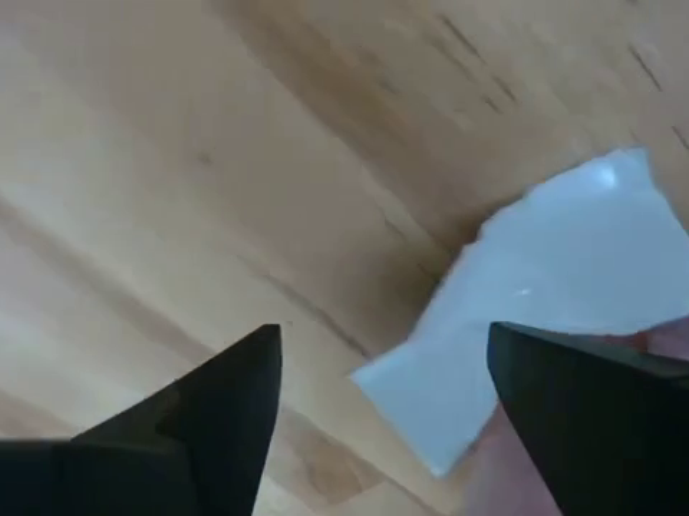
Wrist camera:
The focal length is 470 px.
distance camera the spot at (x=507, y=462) 17.9 cm
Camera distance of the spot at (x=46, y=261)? 16.0 cm
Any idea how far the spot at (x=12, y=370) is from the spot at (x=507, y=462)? 20.4 cm
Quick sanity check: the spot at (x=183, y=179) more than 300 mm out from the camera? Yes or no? no
